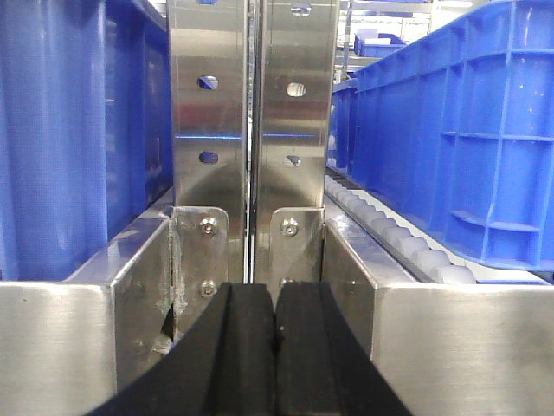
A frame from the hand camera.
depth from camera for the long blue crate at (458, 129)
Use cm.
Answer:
roughly 30.3cm
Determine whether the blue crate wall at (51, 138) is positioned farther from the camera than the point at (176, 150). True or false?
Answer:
false
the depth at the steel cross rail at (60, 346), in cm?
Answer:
roughly 17.9cm
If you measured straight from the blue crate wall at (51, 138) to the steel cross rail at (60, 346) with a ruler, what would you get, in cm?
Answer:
roughly 9.5cm
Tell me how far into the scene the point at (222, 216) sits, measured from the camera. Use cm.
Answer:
roughly 30.1cm
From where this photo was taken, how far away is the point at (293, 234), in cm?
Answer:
roughly 30.8cm
